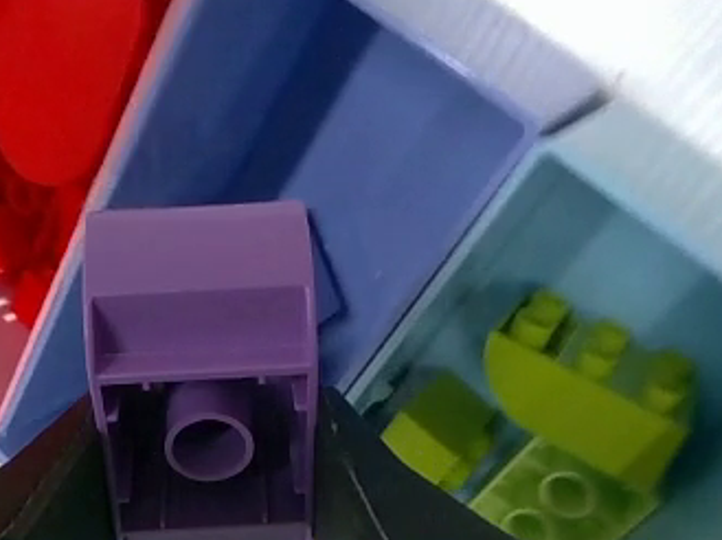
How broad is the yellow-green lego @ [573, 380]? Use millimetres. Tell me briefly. In reality, the yellow-green lego @ [573, 380] is 33 millimetres wide.
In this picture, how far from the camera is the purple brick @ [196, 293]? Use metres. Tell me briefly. The purple brick @ [196, 293] sits 0.114 metres from the camera.
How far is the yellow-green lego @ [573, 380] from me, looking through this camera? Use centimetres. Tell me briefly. The range from the camera to the yellow-green lego @ [573, 380] is 19.8 centimetres.
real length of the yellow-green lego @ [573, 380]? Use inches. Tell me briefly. Judging from the image, the yellow-green lego @ [573, 380] is about 1.9 inches long.
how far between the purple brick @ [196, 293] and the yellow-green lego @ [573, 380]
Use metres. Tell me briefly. The distance separating the purple brick @ [196, 293] and the yellow-green lego @ [573, 380] is roughly 0.119 metres.
